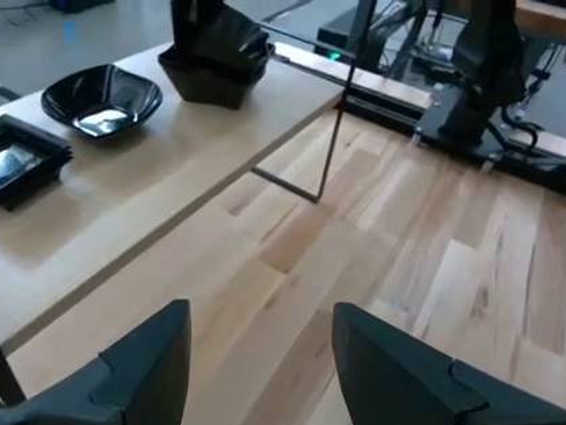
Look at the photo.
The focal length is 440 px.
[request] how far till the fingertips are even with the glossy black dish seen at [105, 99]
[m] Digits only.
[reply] 0.281
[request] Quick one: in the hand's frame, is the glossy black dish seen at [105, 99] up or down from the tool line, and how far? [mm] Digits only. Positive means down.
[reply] -47
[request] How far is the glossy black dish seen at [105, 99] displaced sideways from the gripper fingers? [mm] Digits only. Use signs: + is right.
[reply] -113
